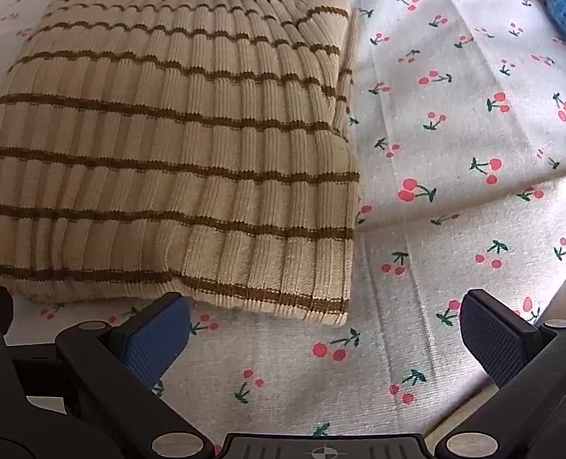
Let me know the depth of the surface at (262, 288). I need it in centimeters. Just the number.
18.2

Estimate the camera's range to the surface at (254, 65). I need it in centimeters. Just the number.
23.1

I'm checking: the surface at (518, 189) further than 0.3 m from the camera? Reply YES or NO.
NO

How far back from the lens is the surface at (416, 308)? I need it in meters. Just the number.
0.187

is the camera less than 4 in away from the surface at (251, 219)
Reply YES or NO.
NO

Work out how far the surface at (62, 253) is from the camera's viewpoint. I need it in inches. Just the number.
7.7

